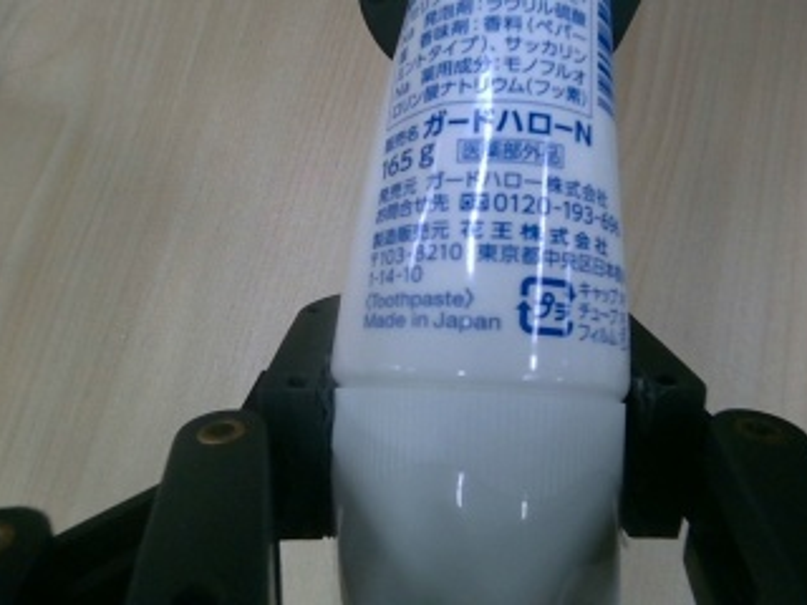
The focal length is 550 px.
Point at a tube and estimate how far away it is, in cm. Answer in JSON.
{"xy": [482, 354], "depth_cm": 5.7}
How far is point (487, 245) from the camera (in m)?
0.056
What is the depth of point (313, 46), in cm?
17.0
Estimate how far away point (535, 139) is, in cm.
5.6
